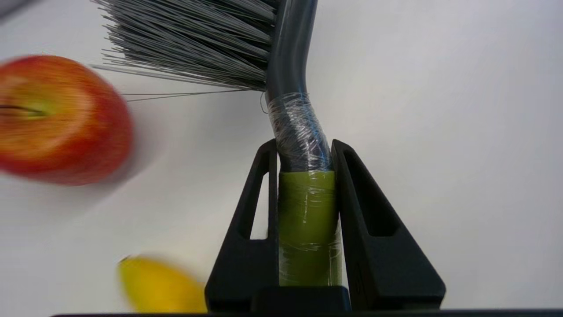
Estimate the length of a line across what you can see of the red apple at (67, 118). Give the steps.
Real size: about 7.8 cm
Edge pixels: (67, 58), (67, 185)
Size in the image = 185 - 58 = 127 px
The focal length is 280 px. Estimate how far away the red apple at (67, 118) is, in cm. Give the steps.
Depth = focal length * real size / size in the image = 280 * 7.8 / 127 = 17.2 cm
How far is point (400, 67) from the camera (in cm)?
25.4
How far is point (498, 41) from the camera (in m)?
0.265
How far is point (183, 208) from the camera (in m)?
0.218
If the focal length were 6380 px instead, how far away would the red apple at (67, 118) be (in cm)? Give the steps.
Depth = focal length * real size / size in the image = 6380 * 7.8 / 127 = 391.8 cm
